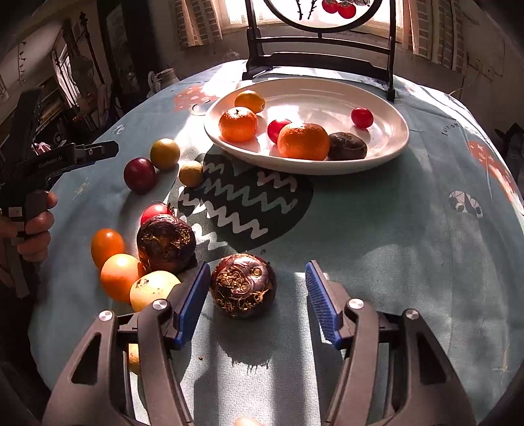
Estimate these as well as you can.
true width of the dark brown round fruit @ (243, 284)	4.0 cm.
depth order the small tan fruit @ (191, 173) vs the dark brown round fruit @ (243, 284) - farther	The small tan fruit.
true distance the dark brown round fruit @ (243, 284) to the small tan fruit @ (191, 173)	12.5 cm.
